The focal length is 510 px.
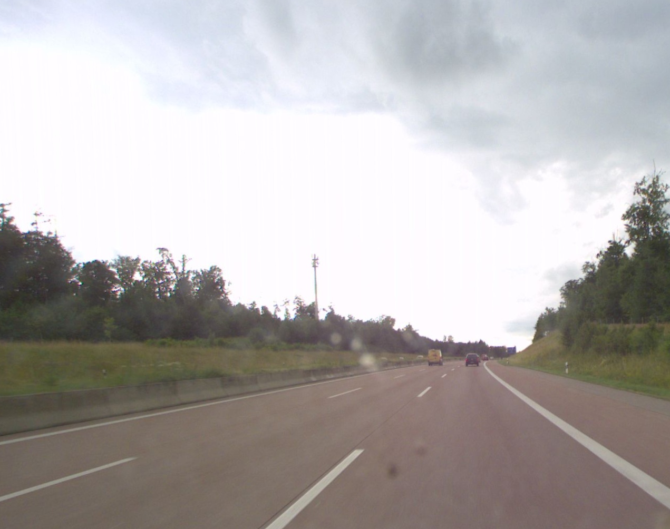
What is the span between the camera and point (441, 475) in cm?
606

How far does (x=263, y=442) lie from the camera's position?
9.34 metres

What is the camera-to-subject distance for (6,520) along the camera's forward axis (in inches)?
213

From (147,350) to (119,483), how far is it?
62797 mm

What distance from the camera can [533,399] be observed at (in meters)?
15.5

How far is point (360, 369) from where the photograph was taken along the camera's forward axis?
4741cm

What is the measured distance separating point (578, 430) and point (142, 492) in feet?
24.5

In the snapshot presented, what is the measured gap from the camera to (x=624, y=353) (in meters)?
33.4

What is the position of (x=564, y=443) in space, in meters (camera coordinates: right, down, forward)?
(3.82, 2.92, 7.65)

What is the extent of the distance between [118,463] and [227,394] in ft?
47.1

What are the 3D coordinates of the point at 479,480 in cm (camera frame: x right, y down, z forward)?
(174, 257, 570)

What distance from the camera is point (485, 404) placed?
14.7 m

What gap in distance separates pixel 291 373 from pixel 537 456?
24.4 m

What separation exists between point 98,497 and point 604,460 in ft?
20.7

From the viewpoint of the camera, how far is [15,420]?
42.2 feet

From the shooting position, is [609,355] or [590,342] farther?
[590,342]

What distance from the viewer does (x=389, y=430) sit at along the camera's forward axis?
10.1 meters

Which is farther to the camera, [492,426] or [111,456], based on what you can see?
[492,426]

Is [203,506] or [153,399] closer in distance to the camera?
[203,506]

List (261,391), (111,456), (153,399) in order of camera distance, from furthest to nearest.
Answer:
(261,391)
(153,399)
(111,456)

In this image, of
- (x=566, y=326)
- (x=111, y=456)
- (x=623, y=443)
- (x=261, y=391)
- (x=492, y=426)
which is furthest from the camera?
(x=566, y=326)

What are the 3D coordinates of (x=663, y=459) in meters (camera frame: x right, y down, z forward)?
(4.57, 2.63, 6.06)

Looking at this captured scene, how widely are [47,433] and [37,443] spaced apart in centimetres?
175
